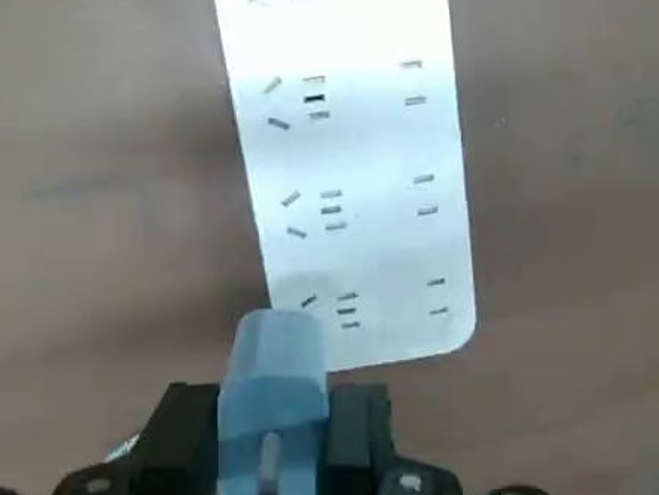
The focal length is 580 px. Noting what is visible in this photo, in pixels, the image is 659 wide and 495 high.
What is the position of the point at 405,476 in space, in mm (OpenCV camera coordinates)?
(14, 41, 105)

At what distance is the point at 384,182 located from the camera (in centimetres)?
21.8

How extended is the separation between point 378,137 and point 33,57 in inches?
5.34

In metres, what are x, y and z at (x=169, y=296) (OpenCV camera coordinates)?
(-0.069, 0.021, 0.248)

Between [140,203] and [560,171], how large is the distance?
6.92 inches

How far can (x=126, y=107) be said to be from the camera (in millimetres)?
224

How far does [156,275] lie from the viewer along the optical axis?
0.805 ft

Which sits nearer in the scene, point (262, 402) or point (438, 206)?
point (262, 402)

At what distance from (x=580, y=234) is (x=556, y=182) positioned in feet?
0.088

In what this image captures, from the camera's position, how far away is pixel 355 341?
236mm

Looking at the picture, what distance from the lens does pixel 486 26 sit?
0.739 feet

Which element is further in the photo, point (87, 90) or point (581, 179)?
point (581, 179)

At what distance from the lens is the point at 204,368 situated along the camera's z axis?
10.22 inches

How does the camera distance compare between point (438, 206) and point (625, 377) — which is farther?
point (625, 377)

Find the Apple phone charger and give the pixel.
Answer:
[273,413]

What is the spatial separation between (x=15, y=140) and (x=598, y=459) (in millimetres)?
303

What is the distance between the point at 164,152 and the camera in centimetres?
23.0

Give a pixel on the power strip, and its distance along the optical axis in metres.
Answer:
(337, 113), 0.210 metres

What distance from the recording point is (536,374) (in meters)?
0.273
